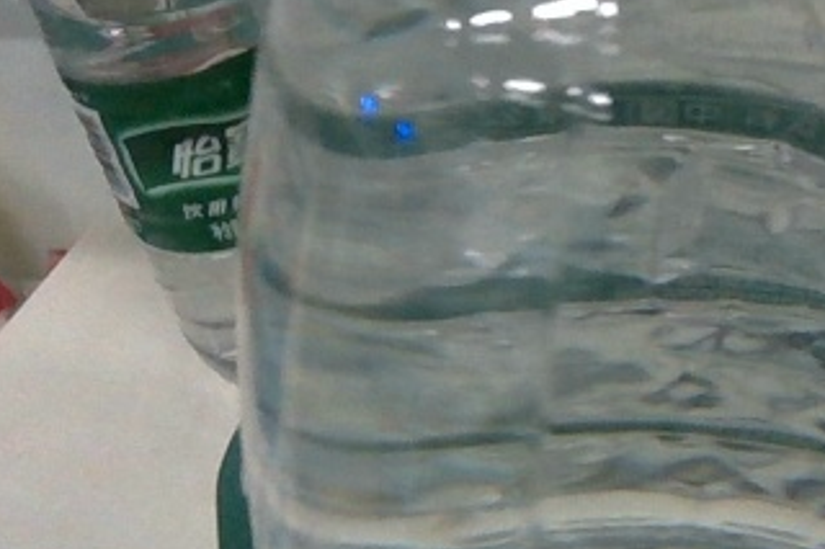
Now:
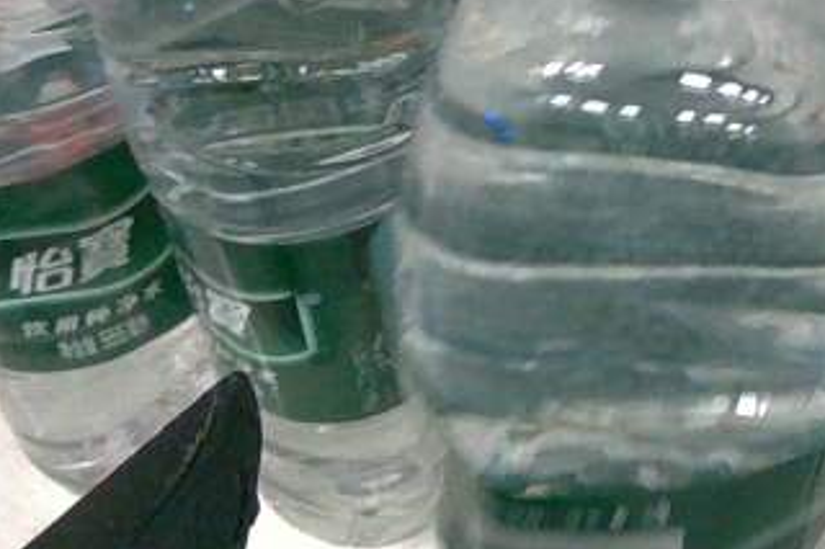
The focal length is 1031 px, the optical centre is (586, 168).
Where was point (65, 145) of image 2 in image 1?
[213, 42]
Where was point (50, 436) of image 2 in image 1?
[208, 318]
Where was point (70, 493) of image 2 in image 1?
[227, 381]
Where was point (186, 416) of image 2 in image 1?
on the gripper
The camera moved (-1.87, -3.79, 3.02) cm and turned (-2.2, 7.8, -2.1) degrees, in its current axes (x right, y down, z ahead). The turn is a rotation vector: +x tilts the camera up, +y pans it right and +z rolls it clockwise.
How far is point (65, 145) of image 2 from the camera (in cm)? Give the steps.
Match in image 1: (213, 42)
Lens distortion: small
With the camera's turn undone = (213, 42) rotated by (2.2, -7.8, 2.1) degrees = (48, -25)
Disparity in y = -25 - 145 = -170 px
Pixels from centre = -25 - 168 = -193 px
Depth = (focal length * move down - pixels from centre * move ahead) / disparity = (1031 * (-3.79) - (-193) * 3.02) / (-170) = (-3907.49 - (-582.86)) / (-170) = -3324.63 / (-170) = 19.6 cm
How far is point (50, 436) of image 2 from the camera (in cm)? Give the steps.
Match in image 1: (208, 318)
Lens distortion: small
With the camera's turn undone = (208, 318) rotated by (2.2, -7.8, 2.1) degrees = (37, 268)
Disparity in y = 268 - 436 = -168 px
Pixels from centre = 268 - 168 = 100 px
Depth = (focal length * move down - pixels from centre * move ahead) / disparity = (1031 * (-3.79) - 100 * 3.02) / (-168) = (-3907.49 - 302) / (-168) = -4209.49 / (-168) = 25.1 cm
